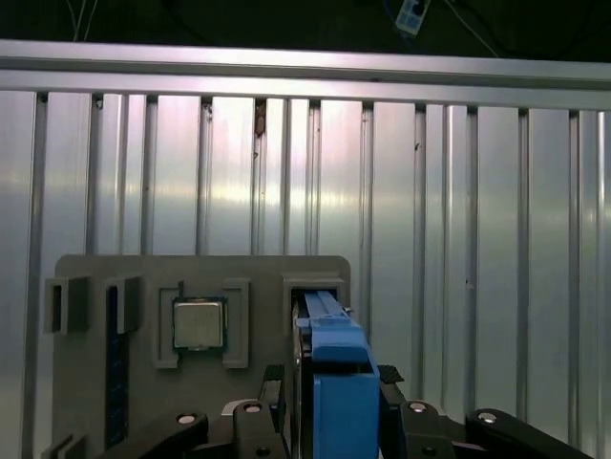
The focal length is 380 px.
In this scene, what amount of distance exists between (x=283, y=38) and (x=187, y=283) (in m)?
1.051

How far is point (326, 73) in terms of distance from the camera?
0.927 ft

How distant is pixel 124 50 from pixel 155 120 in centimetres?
5.5

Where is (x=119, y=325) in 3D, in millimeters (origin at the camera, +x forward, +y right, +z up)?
(240, -118, -58)

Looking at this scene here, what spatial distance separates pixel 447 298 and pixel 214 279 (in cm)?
17.0

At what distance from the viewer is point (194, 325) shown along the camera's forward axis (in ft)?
0.823

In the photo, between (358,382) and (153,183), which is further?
(153,183)

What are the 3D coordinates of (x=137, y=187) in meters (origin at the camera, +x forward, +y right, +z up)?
(0.273, -0.121, 0.034)

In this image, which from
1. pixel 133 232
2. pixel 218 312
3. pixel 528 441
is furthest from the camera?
pixel 133 232

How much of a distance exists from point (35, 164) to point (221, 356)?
0.195 m

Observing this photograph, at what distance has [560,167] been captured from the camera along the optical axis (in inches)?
11.23

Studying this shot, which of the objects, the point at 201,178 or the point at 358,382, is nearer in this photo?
the point at 358,382

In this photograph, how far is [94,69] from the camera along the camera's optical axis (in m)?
0.278

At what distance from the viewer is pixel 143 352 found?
0.262m

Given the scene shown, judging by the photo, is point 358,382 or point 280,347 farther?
point 280,347

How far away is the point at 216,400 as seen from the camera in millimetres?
262

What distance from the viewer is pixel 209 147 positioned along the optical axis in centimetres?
27.8

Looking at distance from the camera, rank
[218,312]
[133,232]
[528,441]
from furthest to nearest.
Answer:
[133,232], [218,312], [528,441]

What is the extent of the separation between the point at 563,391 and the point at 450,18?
118.3 centimetres

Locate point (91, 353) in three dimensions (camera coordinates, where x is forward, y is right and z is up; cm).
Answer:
(26.1, -14.8, -8.2)

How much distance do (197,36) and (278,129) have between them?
3.340 ft

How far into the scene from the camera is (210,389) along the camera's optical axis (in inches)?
10.30

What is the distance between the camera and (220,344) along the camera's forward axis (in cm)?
25.2
